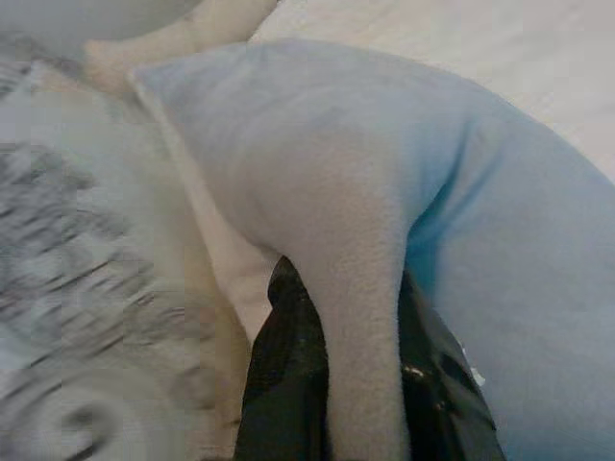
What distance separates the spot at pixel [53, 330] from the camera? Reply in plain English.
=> Seen from the camera, the spot at pixel [53, 330] lies at a depth of 0.155 m.
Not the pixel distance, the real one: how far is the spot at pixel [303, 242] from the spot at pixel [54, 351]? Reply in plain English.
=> distance from the spot at pixel [303, 242] to the spot at pixel [54, 351] is roughly 0.130 m
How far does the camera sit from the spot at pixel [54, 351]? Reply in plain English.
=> From the look of it, the spot at pixel [54, 351] is 0.148 m from the camera.
